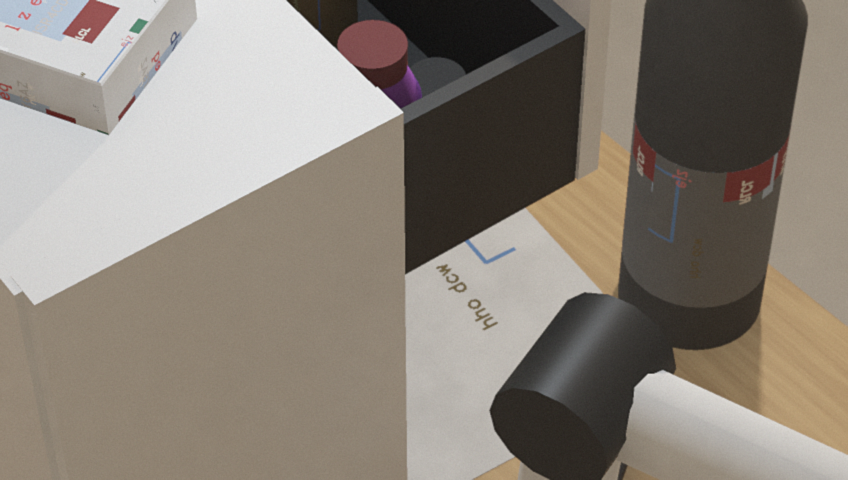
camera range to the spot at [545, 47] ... 1.0m
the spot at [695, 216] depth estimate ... 1.3m
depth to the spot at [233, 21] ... 1.0m
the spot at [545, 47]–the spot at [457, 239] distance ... 0.1m
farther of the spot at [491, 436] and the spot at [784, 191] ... The spot at [784, 191]
